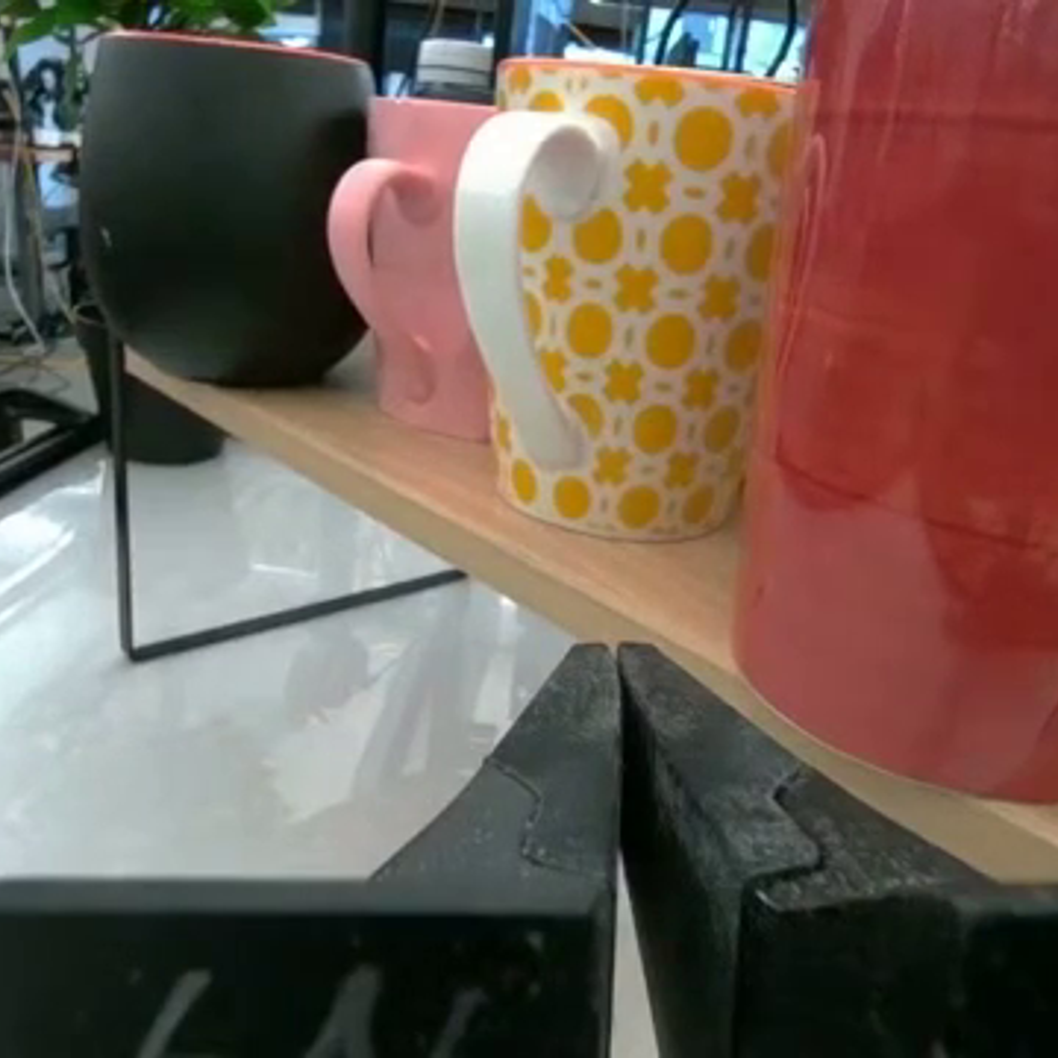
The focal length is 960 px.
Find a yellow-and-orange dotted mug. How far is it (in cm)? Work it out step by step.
Pixel: (624, 163)
Edge pixels: (574, 528), (637, 68)
Size in pixels = sqrt((637 - 574)^2 + (528 - 68)^2) = 464 px
Physical size ≈ 10.2 cm
Distance = focal length * physical size / size in pixels = 960 * 10.2 / 464 = 21.1 cm
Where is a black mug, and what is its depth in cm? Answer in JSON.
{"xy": [227, 119], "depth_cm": 28.3}
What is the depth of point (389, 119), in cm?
26.9
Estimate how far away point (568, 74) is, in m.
0.191
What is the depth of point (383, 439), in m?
0.288
